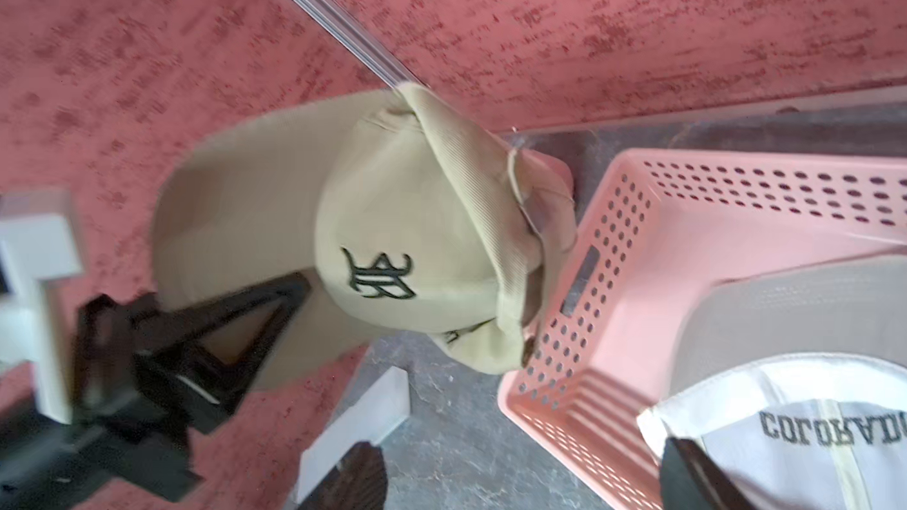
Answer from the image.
- Would you disagree or agree that, from the camera's view, the baseball cap near (367, 191) is not on the gripper's left?
- disagree
- After a vertical flip of this frame, where would the pink basket near (693, 220) appear: right or left?
- right
